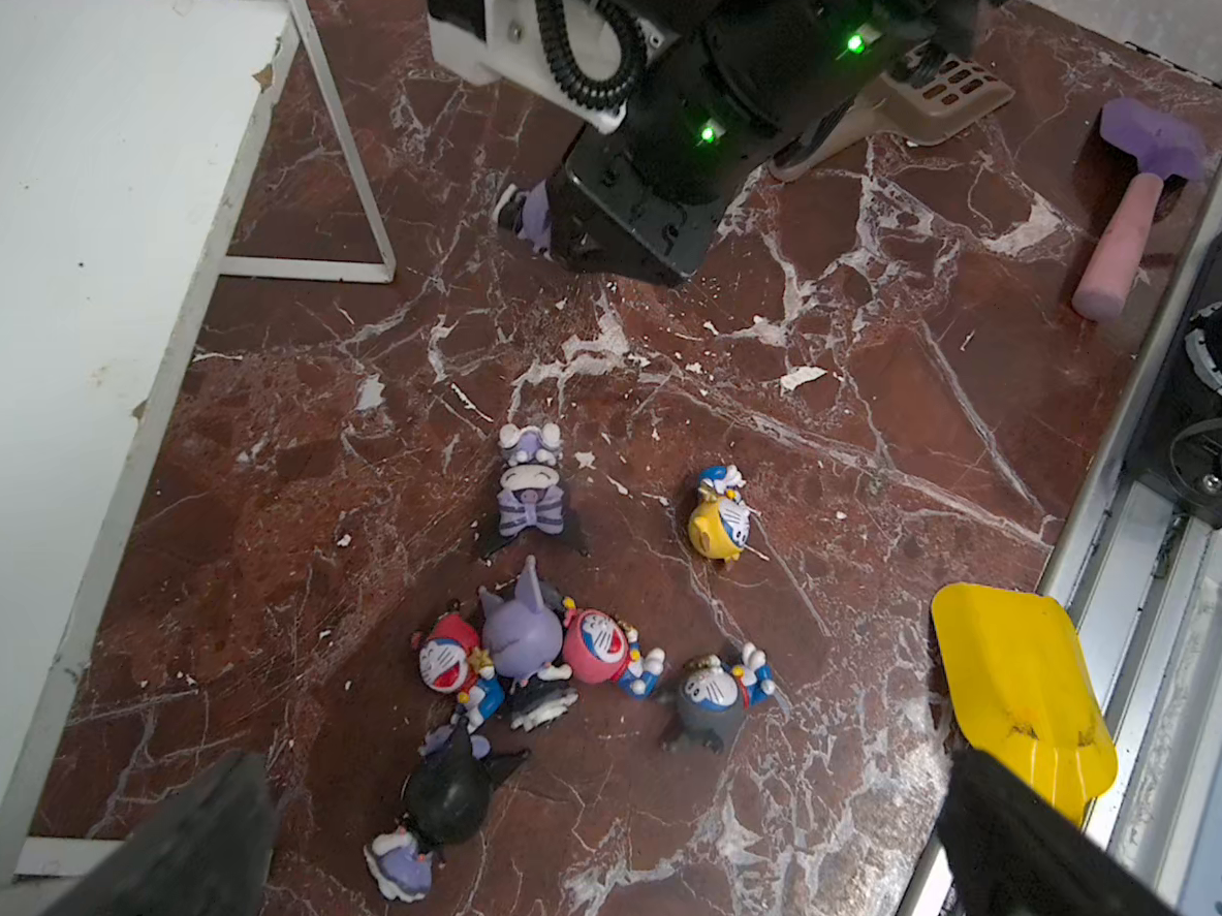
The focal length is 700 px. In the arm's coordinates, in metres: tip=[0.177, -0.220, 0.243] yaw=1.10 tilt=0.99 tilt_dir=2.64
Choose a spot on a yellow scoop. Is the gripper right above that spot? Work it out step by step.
Yellow scoop: at (1025, 702)
Where the gripper would land: (576, 818)
Error right in the image ≈ 0.193 m
Error up in the image ≈ 0.038 m
Image right, in the arm's axes = (cos(yaw), sin(yaw)) = (cos(1.10), sin(1.10)) = (0.454, 0.891)
Image up, in the arm's axes = (-sin(yaw), cos(yaw)) = (-0.891, 0.454)
Move = error right × image right + error up × image up = 0.193 × (0.454, 0.891) + 0.038 × (-0.891, 0.454) = (0.054, 0.189) m
New position = tip + move = (0.177, -0.220) + (0.054, 0.189) = (0.231, -0.031) m
Distance to move = √(0.054² + 0.189²) = 0.197 m
Lined up (within 0.02 m)? 0.197 ≥ 0.02, so no
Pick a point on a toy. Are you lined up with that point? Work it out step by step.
Toy: at (722, 517)
Where the gripper would land: (576, 818)
Error right in the image ≈ 0.068 m
Error up in the image ≈ 0.115 m
Image right, in the arm's axes = (cos(yaw), sin(yaw)) = (cos(1.10), sin(1.10)) = (0.454, 0.891)
Image up, in the arm's axes = (-sin(yaw), cos(yaw)) = (-0.891, 0.454)
Move = error right × image right + error up × image up = 0.068 × (0.454, 0.891) + 0.115 × (-0.891, 0.454) = (-0.072, 0.113) m
New position = tip + move = (0.177, -0.220) + (-0.072, 0.113) = (0.105, -0.107) m
Distance to move = √((-0.072)² + 0.113²) = 0.134 m
Lined up (within 0.02 m)? 0.134 ≥ 0.02, so no
